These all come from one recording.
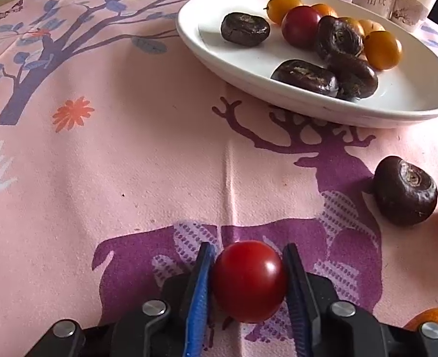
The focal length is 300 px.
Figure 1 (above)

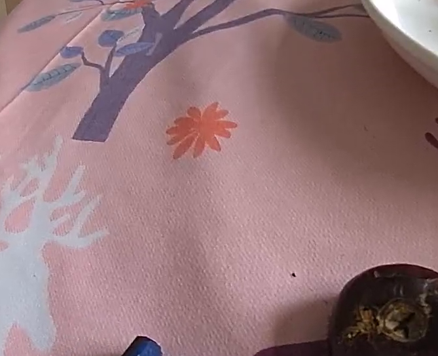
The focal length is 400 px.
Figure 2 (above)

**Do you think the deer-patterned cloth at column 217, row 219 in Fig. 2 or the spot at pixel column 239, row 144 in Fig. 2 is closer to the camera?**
The deer-patterned cloth at column 217, row 219 in Fig. 2.

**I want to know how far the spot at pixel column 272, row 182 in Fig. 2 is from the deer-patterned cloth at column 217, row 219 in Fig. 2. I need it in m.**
0.025 m.

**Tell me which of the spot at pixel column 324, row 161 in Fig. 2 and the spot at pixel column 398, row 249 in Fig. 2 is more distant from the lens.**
The spot at pixel column 324, row 161 in Fig. 2.

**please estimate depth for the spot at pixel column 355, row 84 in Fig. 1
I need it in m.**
0.174 m.

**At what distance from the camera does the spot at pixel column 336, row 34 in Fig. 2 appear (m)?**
0.221 m.

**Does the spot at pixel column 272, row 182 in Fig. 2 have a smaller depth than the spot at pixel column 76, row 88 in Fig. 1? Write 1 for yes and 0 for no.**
1

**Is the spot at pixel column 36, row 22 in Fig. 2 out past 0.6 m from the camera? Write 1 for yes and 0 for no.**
0

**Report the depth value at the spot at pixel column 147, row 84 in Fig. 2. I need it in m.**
0.219 m.

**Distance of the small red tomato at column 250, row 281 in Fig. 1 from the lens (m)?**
0.096 m.

